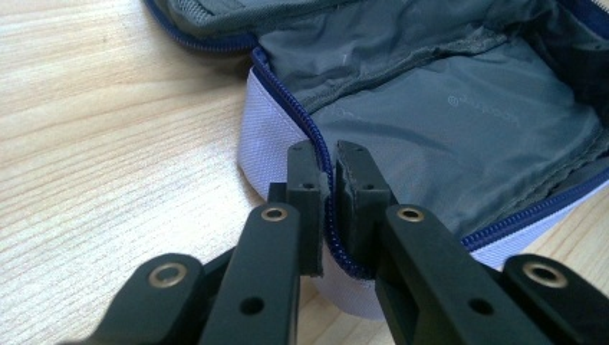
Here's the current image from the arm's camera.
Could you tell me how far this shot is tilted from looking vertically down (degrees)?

27°.

